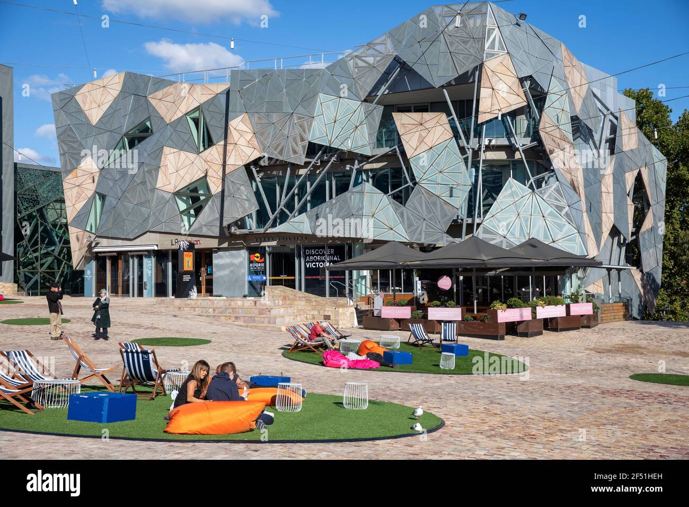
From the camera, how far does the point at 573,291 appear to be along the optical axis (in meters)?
35.9

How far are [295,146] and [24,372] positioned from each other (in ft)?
94.1

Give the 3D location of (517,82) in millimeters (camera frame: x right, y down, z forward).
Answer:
(9092, -8980, 34375)

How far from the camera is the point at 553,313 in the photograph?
25391mm

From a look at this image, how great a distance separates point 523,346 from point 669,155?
39983 millimetres

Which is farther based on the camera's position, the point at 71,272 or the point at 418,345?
the point at 71,272

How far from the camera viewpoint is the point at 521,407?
1086cm

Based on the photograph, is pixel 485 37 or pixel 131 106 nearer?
pixel 485 37

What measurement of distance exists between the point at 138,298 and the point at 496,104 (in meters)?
23.3

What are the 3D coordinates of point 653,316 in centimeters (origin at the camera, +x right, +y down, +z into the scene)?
(2285, 469, 4828)

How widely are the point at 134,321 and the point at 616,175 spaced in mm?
30058

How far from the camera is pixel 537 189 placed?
3553 centimetres

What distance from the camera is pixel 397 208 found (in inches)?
1430

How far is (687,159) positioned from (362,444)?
174 feet

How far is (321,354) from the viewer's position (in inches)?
710

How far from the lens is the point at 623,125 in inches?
1673

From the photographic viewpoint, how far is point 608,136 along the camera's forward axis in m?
41.5

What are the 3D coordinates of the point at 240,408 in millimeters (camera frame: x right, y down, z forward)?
(-1368, 2037, 8570)

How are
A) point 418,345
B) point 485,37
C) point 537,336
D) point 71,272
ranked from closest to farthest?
point 418,345 < point 537,336 < point 485,37 < point 71,272

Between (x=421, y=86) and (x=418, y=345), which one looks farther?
(x=421, y=86)

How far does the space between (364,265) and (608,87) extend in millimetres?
25862

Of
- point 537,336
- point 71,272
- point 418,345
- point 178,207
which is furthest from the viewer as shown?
point 71,272

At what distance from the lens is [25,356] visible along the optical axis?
35.1 ft
